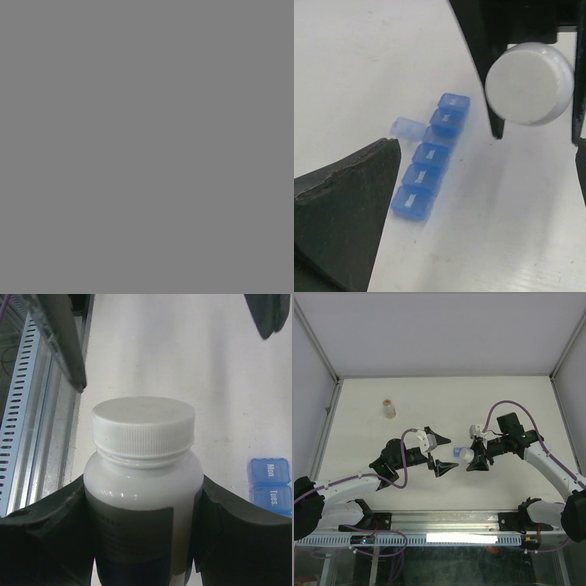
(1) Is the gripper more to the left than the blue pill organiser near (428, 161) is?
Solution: no
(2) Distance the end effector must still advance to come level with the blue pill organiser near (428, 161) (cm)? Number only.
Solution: 9.4
